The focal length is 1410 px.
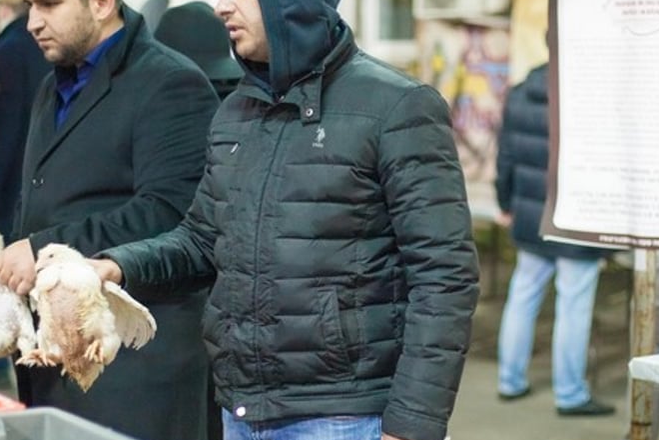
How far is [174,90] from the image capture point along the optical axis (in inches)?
124

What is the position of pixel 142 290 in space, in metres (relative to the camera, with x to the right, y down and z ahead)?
(-0.40, 0.15, 3.03)

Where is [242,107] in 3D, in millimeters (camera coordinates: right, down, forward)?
(-168, -216, 2731)

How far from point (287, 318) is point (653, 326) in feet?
4.86

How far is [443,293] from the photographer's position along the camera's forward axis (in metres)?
2.47

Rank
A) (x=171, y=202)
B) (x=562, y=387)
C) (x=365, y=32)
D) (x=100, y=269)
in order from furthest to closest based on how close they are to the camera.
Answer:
(x=365, y=32) > (x=562, y=387) > (x=171, y=202) > (x=100, y=269)

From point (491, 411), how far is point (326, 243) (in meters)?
4.21

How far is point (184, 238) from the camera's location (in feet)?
9.20

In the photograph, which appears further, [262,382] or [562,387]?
[562,387]

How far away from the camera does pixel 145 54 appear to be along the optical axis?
10.5 ft

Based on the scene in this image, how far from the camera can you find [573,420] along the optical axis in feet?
21.0

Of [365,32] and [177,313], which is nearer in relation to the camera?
[177,313]

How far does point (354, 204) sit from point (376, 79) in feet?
0.76

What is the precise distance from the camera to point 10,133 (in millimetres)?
4729

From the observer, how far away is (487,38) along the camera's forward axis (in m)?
8.97

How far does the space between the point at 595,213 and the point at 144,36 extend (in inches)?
48.6

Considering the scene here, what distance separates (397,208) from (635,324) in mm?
1407

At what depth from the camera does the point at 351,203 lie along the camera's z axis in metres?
2.53

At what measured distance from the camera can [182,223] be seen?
9.50 ft

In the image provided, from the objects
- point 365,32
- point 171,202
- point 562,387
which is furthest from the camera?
point 365,32

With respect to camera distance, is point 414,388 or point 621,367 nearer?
point 414,388

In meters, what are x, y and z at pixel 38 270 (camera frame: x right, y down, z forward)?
(-0.50, 0.09, 2.41)

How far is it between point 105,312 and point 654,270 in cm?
179
